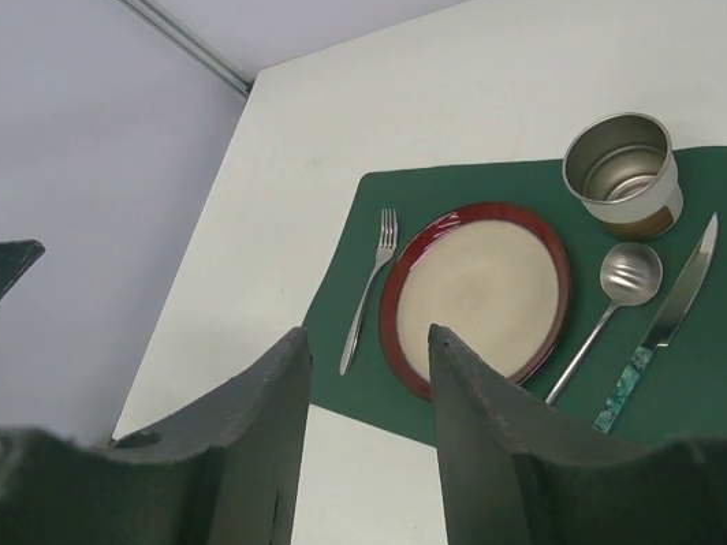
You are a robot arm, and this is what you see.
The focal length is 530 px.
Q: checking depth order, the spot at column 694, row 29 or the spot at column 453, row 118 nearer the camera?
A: the spot at column 694, row 29
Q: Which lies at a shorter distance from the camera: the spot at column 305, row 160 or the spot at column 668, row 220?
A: the spot at column 668, row 220
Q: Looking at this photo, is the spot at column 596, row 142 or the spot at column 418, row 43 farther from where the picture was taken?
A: the spot at column 418, row 43
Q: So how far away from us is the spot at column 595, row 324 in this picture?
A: 43.3 centimeters
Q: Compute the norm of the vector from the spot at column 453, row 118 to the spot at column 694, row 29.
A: 25.6 centimeters
